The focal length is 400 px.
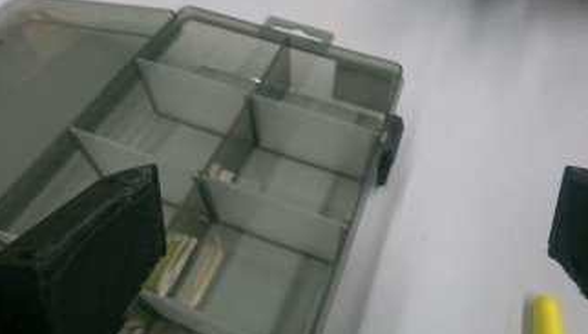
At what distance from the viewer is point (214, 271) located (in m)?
0.19

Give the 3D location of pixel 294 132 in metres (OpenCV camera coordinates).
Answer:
(0.001, -0.018, 0.201)

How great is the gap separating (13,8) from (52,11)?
0.03 metres

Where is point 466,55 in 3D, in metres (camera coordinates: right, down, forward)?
(0.124, -0.080, 0.273)

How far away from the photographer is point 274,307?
0.18 metres

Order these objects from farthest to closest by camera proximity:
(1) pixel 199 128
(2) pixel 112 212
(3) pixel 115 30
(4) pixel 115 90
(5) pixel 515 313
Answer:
(3) pixel 115 30, (1) pixel 199 128, (4) pixel 115 90, (5) pixel 515 313, (2) pixel 112 212

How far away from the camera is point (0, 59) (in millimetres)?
264

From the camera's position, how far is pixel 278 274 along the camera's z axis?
185 mm

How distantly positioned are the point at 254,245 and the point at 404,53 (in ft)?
0.56

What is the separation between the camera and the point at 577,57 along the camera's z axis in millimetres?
273

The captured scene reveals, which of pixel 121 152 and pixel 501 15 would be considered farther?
pixel 501 15

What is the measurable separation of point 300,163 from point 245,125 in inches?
1.55

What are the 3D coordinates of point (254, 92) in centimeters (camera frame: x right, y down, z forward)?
(-1.9, -3.7, 19.5)

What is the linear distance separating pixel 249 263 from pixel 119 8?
0.19m

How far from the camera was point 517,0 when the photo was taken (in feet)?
1.02

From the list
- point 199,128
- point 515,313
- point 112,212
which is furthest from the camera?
point 199,128

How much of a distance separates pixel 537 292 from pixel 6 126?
0.29 m

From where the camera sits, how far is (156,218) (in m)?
0.09

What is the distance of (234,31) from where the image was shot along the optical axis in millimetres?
227

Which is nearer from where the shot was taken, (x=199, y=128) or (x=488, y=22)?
(x=199, y=128)

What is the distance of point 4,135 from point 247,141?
0.14m

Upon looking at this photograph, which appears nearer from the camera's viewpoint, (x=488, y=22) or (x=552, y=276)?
(x=552, y=276)

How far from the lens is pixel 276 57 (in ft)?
0.68
